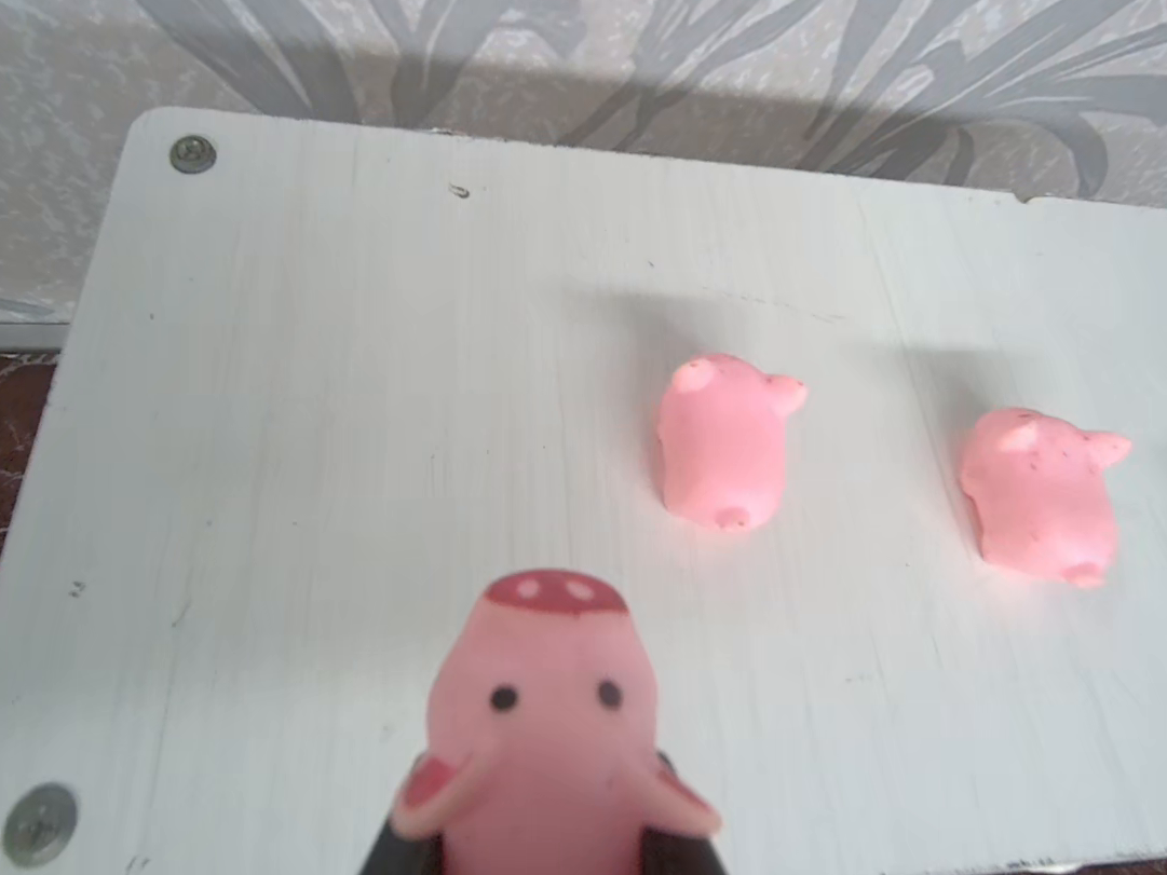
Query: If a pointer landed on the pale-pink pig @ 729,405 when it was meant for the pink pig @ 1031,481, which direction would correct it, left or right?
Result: right
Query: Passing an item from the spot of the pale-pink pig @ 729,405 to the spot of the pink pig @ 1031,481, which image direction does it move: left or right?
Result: right
